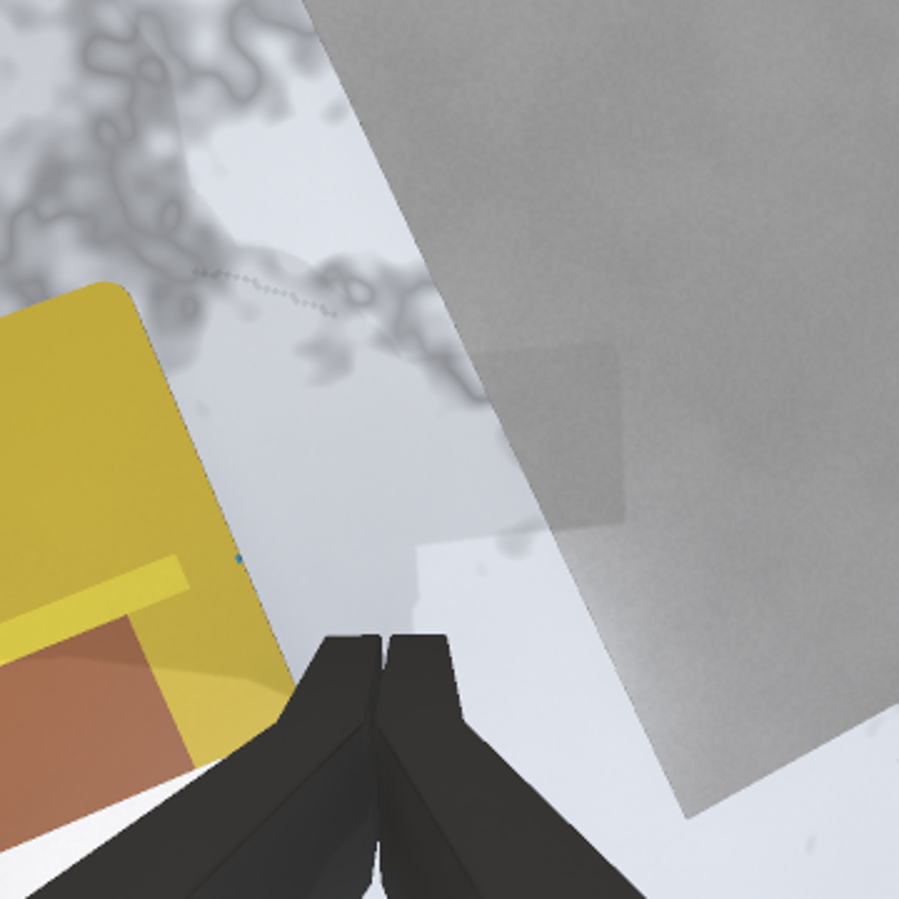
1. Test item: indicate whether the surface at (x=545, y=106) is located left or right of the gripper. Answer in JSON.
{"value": "right"}
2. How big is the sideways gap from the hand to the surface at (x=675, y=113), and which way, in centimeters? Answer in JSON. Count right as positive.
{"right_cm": 3.6}
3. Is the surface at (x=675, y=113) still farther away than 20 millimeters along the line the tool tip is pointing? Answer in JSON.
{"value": true}
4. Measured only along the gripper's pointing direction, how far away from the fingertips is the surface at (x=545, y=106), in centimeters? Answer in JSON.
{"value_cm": 2.8}
